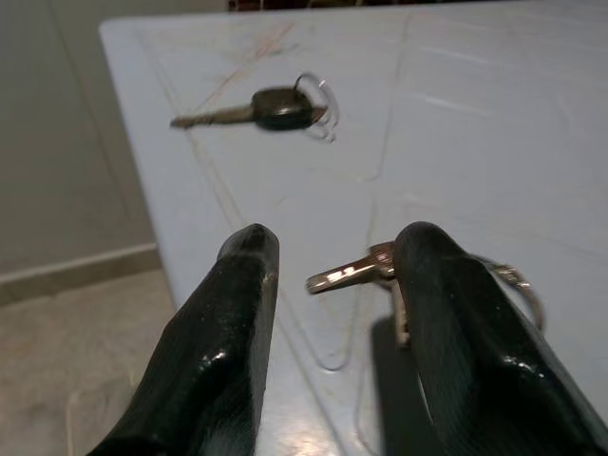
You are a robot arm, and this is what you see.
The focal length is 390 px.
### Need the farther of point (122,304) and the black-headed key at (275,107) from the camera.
Point (122,304)

